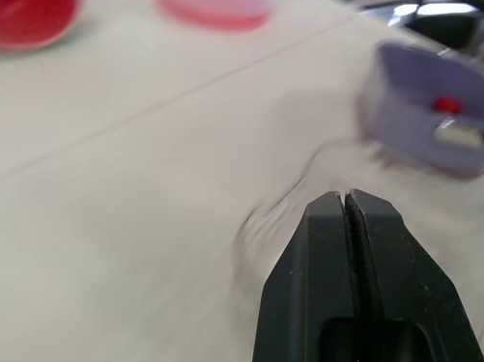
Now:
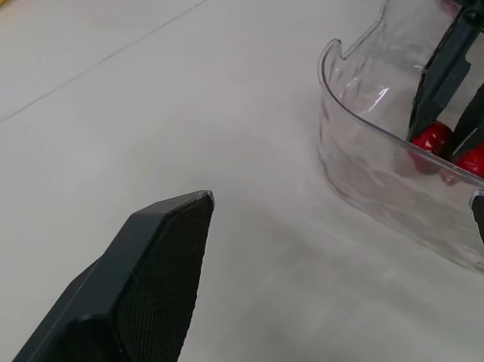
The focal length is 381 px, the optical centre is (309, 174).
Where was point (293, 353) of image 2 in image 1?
out of view
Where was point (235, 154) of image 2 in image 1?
[145, 291]
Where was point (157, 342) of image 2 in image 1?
on the gripper
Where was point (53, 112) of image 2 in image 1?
out of view
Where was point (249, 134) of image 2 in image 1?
[164, 269]
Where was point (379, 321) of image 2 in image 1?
out of view
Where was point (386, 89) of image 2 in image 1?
hidden
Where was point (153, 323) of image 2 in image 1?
on the gripper
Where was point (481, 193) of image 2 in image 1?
on the gripper
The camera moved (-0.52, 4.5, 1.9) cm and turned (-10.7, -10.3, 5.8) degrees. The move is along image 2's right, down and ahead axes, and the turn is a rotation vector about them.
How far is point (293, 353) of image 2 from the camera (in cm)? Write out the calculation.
Same point in image 1: out of view, so can't triangulate
Estimated depth ~ 16.4 cm
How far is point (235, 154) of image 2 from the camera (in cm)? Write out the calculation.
Same point in image 1: (145, 291)
Lens distortion: small
Corrected for the turn = (145, 291) rotated by (10.7, 10.3, -5.8) degrees = (234, 223)
Parallax in y = 223 - 154 = 69 px
Pixels from centre = 223 - 174 = 49 px
Depth = (focal length * move down - pixels from centre * move ahead) / parallax = (381 * 4.5 - 49 * 1.9) / 69 = (1714.5 - 93.1) / 69 = 1621.4 / 69 = 23.5 cm
